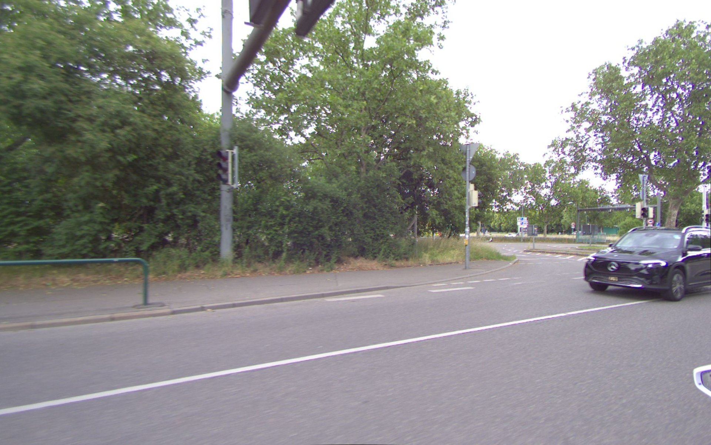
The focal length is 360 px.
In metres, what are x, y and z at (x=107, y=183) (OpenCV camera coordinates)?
(-5.78, -0.92, 8.40)

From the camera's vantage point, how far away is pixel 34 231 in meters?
10.6

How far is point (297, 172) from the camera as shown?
11.4 metres

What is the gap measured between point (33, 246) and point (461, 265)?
1312cm

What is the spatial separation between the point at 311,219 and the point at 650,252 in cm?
924

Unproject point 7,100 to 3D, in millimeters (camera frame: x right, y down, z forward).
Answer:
(-6457, -2204, 6714)

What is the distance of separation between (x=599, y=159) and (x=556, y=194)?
95.8 ft

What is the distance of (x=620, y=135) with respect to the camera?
2614cm

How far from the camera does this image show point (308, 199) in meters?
13.3

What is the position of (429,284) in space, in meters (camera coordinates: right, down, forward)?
(1.95, 1.58, 10.04)

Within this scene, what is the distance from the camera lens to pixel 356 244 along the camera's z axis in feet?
46.2

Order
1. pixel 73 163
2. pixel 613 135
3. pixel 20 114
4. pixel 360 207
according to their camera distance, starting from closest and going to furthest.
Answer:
pixel 20 114, pixel 73 163, pixel 360 207, pixel 613 135

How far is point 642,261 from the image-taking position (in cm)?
881

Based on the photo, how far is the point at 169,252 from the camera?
1010cm

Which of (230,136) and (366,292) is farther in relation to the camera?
(230,136)

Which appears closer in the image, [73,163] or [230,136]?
[73,163]

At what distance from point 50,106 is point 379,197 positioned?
9.84 m

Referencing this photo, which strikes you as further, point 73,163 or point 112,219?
point 112,219

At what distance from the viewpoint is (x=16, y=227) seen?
346 inches

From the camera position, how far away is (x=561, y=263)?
15974 millimetres

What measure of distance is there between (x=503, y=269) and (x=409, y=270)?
3.90 meters

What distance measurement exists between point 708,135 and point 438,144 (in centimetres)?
2470

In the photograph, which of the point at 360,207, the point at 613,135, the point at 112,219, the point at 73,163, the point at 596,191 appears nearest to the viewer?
the point at 73,163
